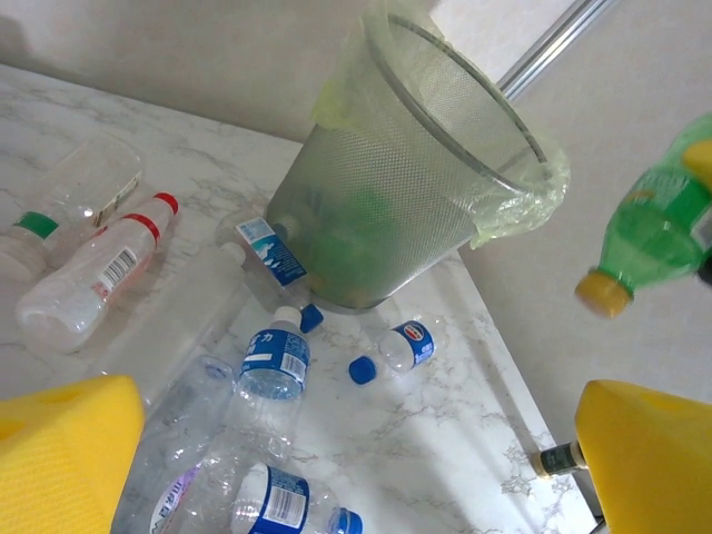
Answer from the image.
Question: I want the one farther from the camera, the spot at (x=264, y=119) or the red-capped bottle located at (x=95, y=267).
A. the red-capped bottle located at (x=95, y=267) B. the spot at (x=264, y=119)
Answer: B.

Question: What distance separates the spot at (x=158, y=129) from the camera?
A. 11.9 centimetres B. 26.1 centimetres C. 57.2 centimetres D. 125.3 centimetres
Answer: C.

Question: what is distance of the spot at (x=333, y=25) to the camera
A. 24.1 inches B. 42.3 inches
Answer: A.

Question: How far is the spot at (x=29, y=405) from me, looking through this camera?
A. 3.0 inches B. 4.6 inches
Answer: A.

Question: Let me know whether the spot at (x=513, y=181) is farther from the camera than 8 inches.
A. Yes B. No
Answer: A.

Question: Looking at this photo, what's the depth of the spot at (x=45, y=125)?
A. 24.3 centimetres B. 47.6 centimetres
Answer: B.

